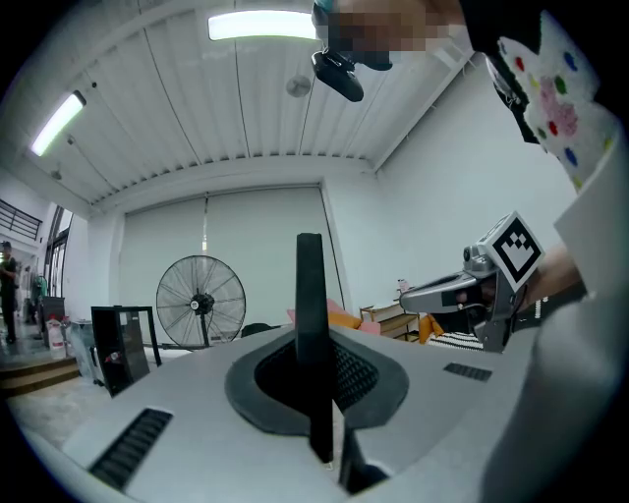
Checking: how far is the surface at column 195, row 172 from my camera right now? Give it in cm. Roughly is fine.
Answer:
158 centimetres
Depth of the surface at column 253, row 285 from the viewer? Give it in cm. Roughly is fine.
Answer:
177 centimetres
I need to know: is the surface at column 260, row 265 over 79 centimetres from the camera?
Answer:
yes
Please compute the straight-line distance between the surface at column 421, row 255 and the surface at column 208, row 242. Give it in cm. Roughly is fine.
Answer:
280 centimetres
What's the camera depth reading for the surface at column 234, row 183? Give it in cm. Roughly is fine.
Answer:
188 centimetres
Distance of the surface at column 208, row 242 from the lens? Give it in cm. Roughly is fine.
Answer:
175 centimetres
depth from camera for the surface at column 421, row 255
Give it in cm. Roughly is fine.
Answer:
167 centimetres
